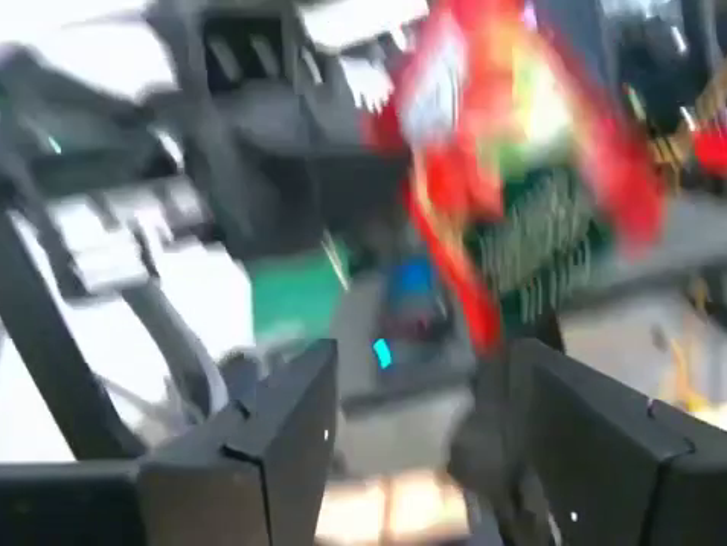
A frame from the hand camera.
Q: Quick one: lateral offset from the jaws to the sachet located at (515, 134)?
A: 0.7 inches right
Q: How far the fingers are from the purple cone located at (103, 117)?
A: not in view
